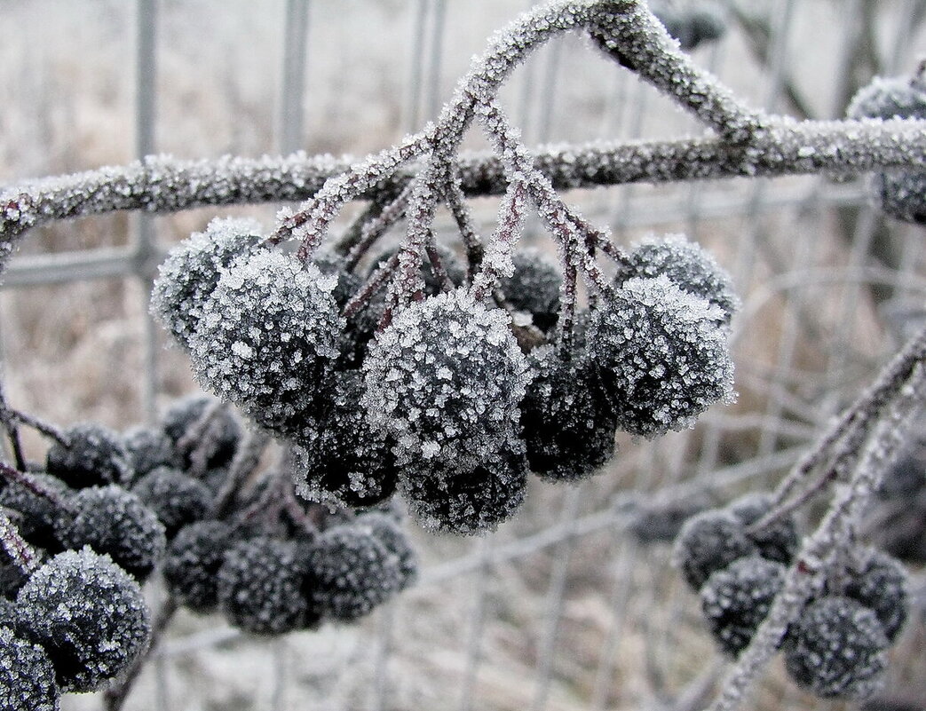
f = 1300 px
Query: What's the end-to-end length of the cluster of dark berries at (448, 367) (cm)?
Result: approximately 3.2 cm
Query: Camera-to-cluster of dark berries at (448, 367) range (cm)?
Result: approximately 6.9 cm
